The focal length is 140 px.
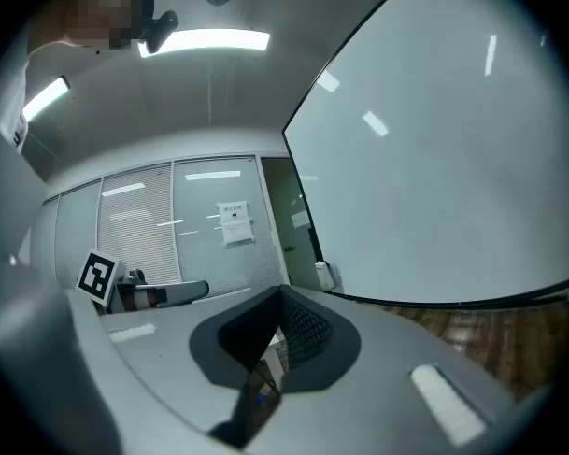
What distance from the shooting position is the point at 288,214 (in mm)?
1780

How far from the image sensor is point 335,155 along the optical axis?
1.477 feet

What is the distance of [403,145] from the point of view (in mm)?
260

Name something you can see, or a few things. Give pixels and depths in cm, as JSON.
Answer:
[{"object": "box", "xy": [328, 276], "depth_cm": 52.1}]

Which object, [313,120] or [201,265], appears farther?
[201,265]

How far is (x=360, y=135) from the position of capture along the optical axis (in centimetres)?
35.2

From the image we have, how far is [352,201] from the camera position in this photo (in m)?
0.439

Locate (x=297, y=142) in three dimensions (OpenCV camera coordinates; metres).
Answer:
(0.065, -0.408, 0.612)

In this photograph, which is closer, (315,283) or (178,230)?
(178,230)

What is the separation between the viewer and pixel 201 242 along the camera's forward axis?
132.3cm

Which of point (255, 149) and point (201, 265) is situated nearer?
point (201, 265)

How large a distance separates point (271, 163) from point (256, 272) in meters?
1.423

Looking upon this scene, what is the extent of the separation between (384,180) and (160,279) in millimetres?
1836

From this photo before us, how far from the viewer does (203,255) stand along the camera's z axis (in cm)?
130.8

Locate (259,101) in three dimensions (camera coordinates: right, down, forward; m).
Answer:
(-0.384, -1.962, 1.720)

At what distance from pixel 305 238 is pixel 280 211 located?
0.479m

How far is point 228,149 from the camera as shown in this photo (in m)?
1.615

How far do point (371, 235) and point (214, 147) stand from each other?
1962mm
